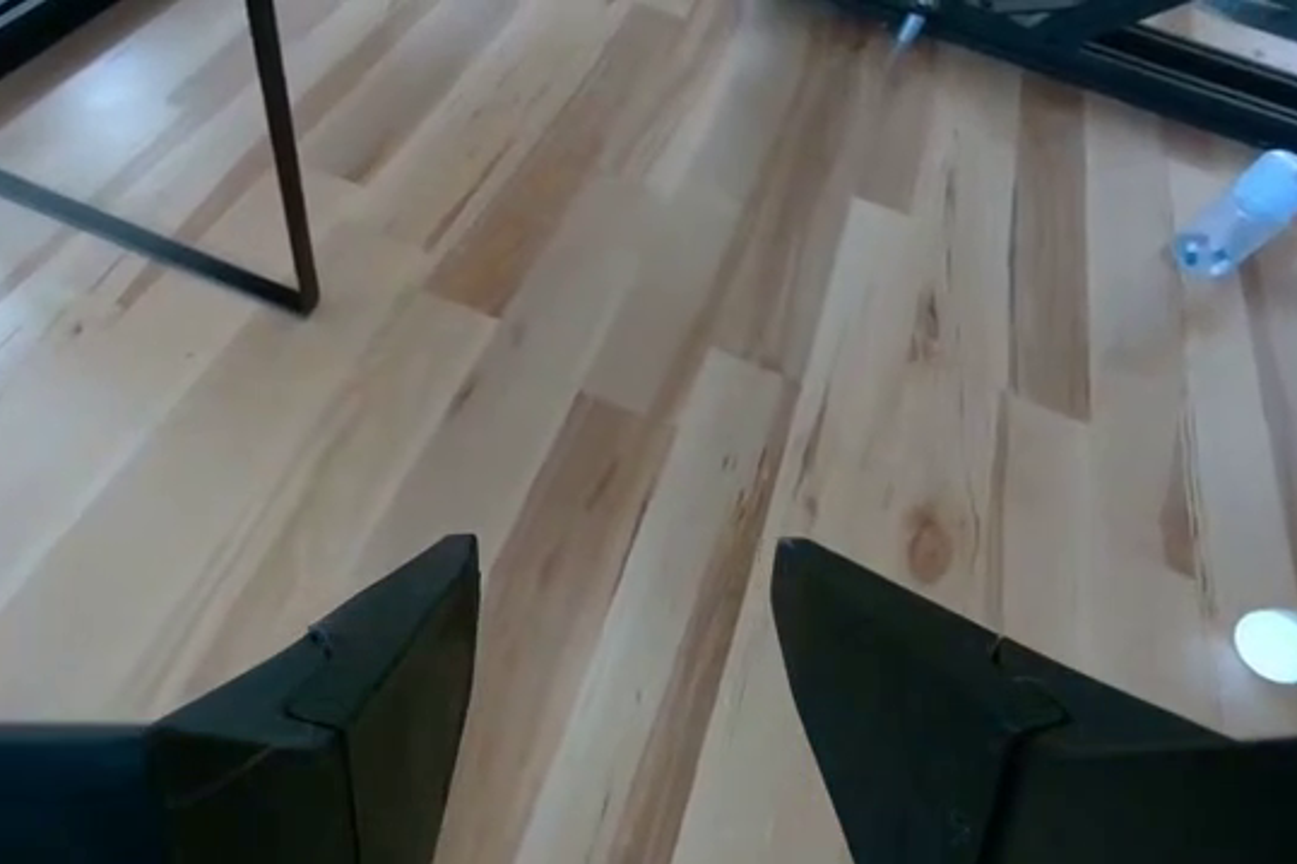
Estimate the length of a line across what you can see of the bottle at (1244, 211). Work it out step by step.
True span ≈ 3.0 cm
Edges: (1227, 194), (1269, 237)
Apparent span = sqrt((1269 - 1227)^2 + (237 - 194)^2) = 60 px
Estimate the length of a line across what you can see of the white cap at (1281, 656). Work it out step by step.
True span ≈ 2.9 cm
Edges: (1281, 610), (1281, 682)
Apparent span = 682 - 610 = 72 px
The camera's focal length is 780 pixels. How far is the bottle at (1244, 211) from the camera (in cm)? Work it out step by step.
Depth = focal length * true span / apparent span = 780 * 3.0 / 60 = 39.0 cm
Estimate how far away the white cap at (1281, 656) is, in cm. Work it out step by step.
Depth = focal length * true span / apparent span = 780 * 2.9 / 72 = 31.4 cm
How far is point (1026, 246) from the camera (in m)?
0.420
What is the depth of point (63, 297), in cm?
30.9
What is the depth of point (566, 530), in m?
0.287
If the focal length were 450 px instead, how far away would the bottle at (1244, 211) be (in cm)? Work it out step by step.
Depth = focal length * true span / apparent span = 450 * 3.0 / 60 = 22.5 cm
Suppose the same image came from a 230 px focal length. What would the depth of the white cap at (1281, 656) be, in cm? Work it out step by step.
Depth = focal length * true span / apparent span = 230 * 2.9 / 72 = 9.3 cm
